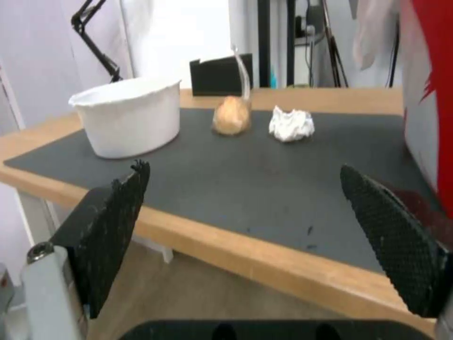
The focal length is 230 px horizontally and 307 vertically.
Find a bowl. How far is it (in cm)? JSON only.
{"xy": [130, 115], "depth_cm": 42.5}
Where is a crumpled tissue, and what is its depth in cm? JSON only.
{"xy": [291, 124], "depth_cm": 44.0}
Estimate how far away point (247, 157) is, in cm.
41.2
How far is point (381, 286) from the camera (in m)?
0.197
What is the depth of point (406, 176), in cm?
31.9
